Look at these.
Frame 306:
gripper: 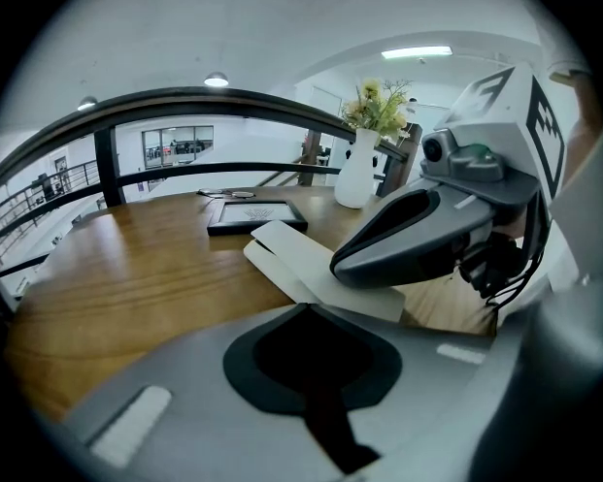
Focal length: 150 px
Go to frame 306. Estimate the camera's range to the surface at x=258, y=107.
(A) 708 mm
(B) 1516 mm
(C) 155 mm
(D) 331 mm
(D) 331 mm
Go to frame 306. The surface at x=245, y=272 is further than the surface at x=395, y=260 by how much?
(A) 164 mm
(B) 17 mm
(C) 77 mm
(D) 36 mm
(C) 77 mm
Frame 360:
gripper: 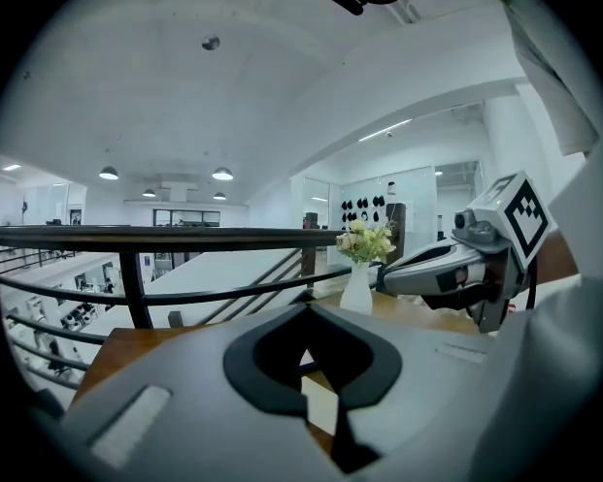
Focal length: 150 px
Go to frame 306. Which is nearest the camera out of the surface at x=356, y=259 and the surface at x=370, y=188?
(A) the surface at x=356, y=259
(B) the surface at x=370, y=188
(A) the surface at x=356, y=259
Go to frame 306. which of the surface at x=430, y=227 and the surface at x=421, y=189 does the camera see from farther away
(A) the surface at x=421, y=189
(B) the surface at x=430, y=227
(A) the surface at x=421, y=189
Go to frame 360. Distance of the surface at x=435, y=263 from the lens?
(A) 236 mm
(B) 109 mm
(B) 109 mm
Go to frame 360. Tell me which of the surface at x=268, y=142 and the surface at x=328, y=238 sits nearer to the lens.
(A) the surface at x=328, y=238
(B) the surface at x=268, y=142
(A) the surface at x=328, y=238
